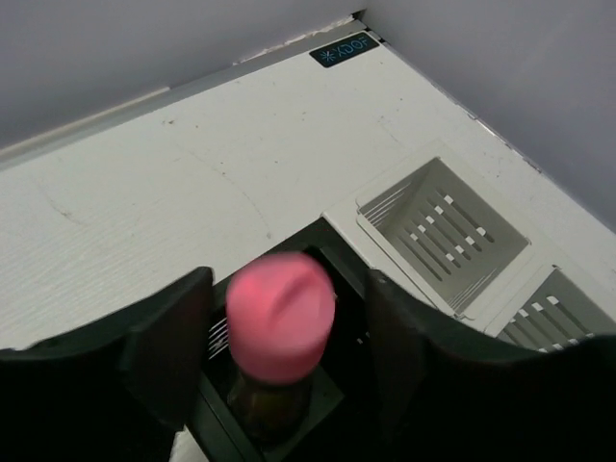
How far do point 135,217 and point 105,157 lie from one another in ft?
0.231

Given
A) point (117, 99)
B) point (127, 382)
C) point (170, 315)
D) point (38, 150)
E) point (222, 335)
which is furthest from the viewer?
point (117, 99)

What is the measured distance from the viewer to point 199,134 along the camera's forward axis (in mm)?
375

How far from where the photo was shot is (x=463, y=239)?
0.830ft

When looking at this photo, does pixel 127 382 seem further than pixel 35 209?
No

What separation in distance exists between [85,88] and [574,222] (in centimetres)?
52.8

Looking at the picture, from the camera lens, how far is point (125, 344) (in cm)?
7.9

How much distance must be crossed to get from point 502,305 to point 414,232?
107mm

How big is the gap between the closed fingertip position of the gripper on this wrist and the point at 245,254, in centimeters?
17.6

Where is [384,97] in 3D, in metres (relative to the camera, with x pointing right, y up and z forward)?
(0.103, 0.168, 0.461)

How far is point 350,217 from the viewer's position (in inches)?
7.95

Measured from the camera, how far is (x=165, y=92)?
1.317 feet

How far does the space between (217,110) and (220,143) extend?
0.046 m

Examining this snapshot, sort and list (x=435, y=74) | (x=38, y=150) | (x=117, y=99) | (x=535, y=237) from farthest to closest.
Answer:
(x=435, y=74) → (x=117, y=99) → (x=38, y=150) → (x=535, y=237)

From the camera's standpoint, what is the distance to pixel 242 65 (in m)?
0.443

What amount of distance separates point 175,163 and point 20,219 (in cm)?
13.1

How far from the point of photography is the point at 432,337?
80 millimetres

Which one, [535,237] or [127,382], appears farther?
[535,237]

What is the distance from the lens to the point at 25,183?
1.021 ft

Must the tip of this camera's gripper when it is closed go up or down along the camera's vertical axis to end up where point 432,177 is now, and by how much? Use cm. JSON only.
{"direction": "up", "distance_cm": 5.4}

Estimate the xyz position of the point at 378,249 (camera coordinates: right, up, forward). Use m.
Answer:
(0.040, -0.008, 0.196)

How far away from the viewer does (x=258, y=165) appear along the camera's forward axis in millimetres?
371

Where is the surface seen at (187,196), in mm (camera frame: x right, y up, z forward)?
(-101, 34, 337)

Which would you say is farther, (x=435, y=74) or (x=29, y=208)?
(x=435, y=74)

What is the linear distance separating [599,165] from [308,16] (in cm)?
40.8

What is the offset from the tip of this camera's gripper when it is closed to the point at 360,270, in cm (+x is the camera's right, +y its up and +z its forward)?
(3.5, -0.1, 3.6)

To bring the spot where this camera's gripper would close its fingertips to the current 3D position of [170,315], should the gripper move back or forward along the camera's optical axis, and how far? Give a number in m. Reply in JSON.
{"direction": "back", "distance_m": 0.045}
